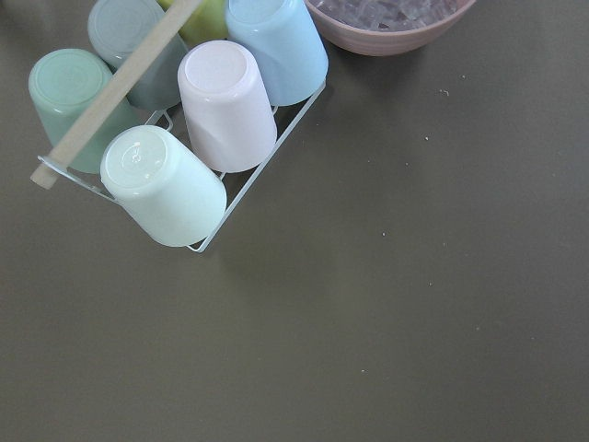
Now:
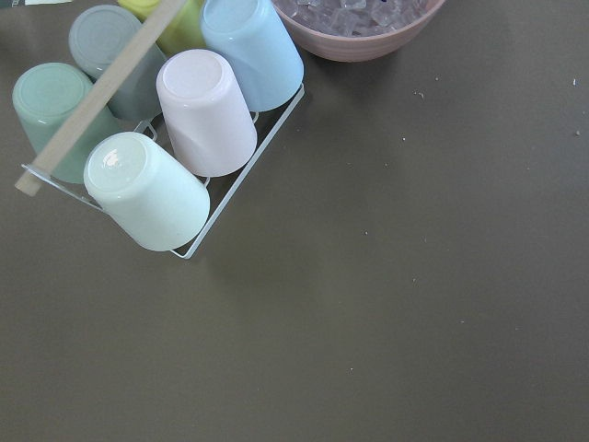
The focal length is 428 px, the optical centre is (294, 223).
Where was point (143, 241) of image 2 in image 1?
[157, 237]
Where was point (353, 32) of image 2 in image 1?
[381, 25]
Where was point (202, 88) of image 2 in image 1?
[226, 83]
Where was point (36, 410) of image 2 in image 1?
[44, 397]
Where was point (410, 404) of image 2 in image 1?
[421, 409]
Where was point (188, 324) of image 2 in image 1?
[199, 318]
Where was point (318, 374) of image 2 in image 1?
[329, 375]
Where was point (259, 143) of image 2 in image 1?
[278, 138]
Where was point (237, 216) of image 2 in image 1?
[252, 211]
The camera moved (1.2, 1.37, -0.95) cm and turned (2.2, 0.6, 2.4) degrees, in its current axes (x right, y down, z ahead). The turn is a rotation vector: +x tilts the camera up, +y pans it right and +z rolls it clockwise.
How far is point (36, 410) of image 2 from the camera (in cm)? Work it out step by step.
Same point in image 1: (44, 397)
Lens distortion: small
Corrected for the turn = (44, 397) rotated by (-2.2, -0.6, -2.4) degrees = (42, 428)
Parallax in y = 428 - 410 = 18 px
Pixels from centre = 428 - 223 = 205 px
Depth = (focal length * move down - pixels from centre * move ahead) / parallax = (428 * 1.37 - 205 * (-0.95)) / 18 = (586.36 - (-194.75)) / 18 = 781.11 / 18 = 43.4 cm
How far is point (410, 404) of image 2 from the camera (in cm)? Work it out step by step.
Same point in image 1: (421, 409)
Lens distortion: small
Corrected for the turn = (421, 409) rotated by (-2.2, -0.6, -2.4) degrees = (426, 423)
Parallax in y = 423 - 404 = 19 px
Pixels from centre = 423 - 223 = 200 px
Depth = (focal length * move down - pixels from centre * move ahead) / parallax = (428 * 1.37 - 200 * (-0.95)) / 19 = (586.36 - (-190)) / 19 = 776.36 / 19 = 40.9 cm
